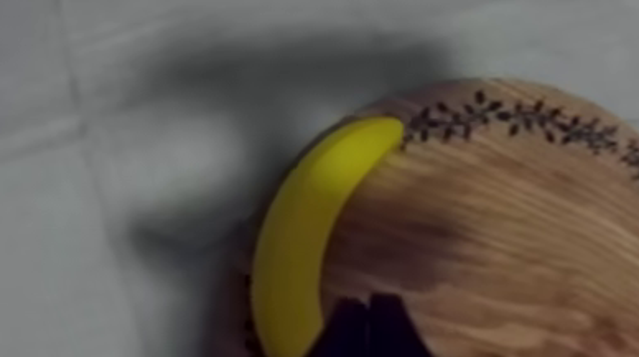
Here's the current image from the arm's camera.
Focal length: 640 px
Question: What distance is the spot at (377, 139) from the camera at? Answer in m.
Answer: 0.308

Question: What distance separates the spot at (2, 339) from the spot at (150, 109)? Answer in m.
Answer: 0.153

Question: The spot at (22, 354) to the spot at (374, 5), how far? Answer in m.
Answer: 0.276

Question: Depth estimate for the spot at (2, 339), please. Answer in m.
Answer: 0.316

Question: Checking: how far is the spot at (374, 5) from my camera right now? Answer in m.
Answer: 0.349

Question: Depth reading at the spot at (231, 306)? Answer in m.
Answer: 0.318

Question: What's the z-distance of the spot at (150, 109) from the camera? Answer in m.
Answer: 0.336

